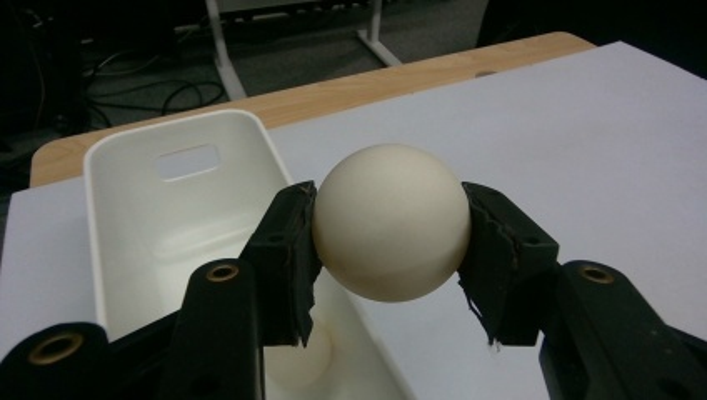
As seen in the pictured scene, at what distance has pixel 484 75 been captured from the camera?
517 millimetres

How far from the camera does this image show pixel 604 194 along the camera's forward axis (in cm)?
33.7

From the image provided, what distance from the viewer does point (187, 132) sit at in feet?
0.758

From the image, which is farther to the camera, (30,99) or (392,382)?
(30,99)

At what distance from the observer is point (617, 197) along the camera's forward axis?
13.15 inches

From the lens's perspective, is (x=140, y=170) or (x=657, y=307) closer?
(x=140, y=170)

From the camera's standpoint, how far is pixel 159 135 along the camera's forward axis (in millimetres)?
224

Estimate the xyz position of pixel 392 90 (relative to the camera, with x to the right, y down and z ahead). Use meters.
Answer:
(0.052, -0.145, 0.478)

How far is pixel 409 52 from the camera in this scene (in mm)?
1891

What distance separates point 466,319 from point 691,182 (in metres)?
0.294

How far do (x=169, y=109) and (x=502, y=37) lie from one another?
1.391 m

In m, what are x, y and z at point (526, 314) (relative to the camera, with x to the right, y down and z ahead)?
(0.035, 0.023, 0.074)

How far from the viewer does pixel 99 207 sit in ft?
0.610

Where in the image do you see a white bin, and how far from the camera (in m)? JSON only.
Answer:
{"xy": [125, 217], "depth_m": 0.229}

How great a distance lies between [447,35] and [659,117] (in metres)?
1.831

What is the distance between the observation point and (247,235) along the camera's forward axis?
0.281 m

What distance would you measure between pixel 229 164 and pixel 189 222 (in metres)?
0.057

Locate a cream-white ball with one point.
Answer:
(389, 220)

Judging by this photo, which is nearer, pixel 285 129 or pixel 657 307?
pixel 657 307
